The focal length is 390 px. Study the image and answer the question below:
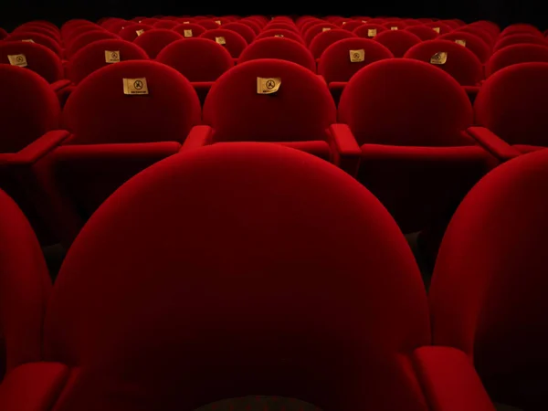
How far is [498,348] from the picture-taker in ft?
1.77

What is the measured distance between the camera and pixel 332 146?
1173mm

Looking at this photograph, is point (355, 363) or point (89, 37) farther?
point (89, 37)

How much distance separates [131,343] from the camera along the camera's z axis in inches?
18.1

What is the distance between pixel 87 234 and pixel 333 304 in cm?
30

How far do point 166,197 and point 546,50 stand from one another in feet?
8.06

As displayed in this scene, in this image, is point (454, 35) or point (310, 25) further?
point (310, 25)

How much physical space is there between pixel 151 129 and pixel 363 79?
751mm

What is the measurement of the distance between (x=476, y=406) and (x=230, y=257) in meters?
0.29

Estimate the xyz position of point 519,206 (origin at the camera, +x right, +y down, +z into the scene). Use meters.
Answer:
(0.31, 0.00, 0.50)

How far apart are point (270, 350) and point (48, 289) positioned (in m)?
0.29

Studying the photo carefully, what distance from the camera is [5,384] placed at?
0.40 metres

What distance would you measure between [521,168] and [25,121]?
1.45 meters

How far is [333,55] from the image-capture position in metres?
2.21

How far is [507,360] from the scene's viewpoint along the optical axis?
1.83 feet

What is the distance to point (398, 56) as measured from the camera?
9.07 feet

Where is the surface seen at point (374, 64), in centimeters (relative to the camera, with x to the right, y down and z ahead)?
(35, -49, 137)

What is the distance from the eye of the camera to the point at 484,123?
53.3 inches

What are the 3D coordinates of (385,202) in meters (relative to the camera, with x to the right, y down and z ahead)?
(0.32, -0.01, 1.13)

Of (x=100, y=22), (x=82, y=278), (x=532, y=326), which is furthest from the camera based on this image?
(x=100, y=22)

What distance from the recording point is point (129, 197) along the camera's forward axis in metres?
0.45

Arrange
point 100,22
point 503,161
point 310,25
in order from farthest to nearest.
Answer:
1. point 100,22
2. point 310,25
3. point 503,161

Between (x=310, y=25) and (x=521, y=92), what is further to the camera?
(x=310, y=25)
